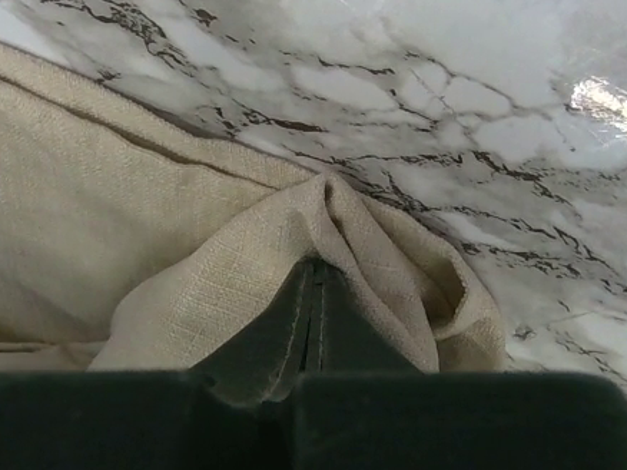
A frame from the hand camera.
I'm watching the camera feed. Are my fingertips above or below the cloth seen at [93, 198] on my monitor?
Below.
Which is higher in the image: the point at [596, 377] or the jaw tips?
The jaw tips.
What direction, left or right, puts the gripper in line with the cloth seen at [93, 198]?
Left.
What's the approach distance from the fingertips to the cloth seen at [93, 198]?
Roughly 3.0 centimeters.
